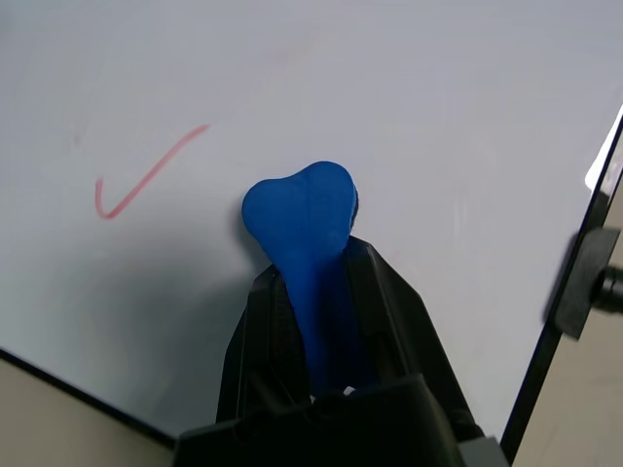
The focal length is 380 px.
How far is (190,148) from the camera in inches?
6.19

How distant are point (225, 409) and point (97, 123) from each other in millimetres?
135

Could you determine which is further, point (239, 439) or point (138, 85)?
point (138, 85)

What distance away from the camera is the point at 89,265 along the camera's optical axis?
16.2cm

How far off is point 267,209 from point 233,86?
0.06 m

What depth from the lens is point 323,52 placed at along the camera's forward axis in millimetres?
152

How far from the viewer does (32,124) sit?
16.5 cm

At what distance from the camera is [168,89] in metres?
0.16

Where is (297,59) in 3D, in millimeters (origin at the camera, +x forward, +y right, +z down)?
(153, -4, -70)

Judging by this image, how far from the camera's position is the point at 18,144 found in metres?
0.17

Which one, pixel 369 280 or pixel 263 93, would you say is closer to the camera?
pixel 369 280

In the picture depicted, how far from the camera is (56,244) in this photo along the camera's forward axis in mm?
164

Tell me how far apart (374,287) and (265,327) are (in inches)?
1.15

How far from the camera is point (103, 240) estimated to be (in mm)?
161

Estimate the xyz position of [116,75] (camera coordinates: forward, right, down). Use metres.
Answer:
(0.160, -0.080, -0.067)

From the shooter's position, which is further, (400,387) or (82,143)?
(82,143)

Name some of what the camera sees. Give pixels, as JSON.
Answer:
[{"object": "small black knob", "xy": [608, 288]}]
